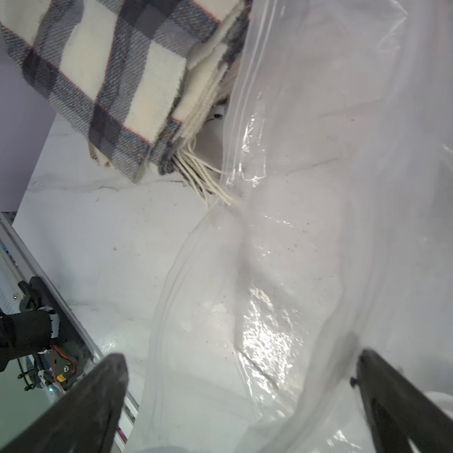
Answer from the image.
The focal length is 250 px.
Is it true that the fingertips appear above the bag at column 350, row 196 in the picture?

No.

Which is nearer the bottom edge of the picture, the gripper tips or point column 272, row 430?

Point column 272, row 430.

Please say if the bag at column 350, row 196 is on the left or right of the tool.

Right.

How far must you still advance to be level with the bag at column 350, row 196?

17.9 centimetres.

